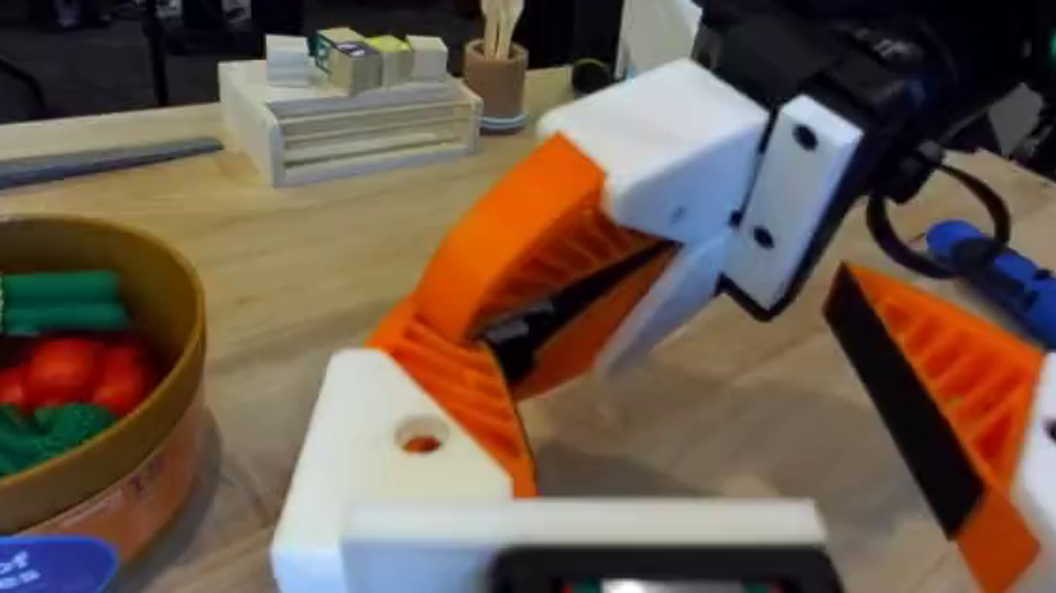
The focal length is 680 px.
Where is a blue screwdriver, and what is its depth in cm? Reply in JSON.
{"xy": [1023, 284], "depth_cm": 53.2}
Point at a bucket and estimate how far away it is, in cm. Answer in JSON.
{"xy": [177, 323], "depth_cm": 29.2}
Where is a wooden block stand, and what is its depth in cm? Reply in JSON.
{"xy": [355, 115], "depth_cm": 53.5}
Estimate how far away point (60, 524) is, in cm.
21.0
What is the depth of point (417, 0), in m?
3.299
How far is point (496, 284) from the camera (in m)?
0.154
